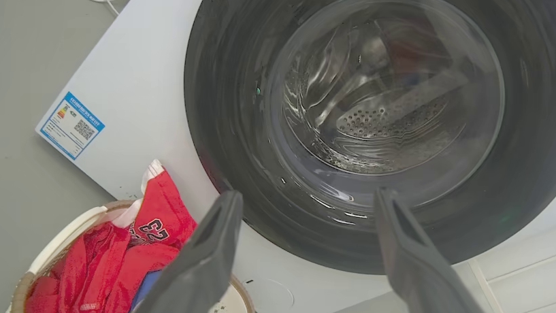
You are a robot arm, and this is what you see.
**For this image, determine the depth of the door near <393, 97>.**
451 millimeters

**For this image, determine the depth of the point at <162, 201>.**
509 millimeters

**For this image, determine the depth of the point at <349, 73>.**
453 millimeters

**For this image, determine the depth of the point at <154, 209>.**
502 millimeters

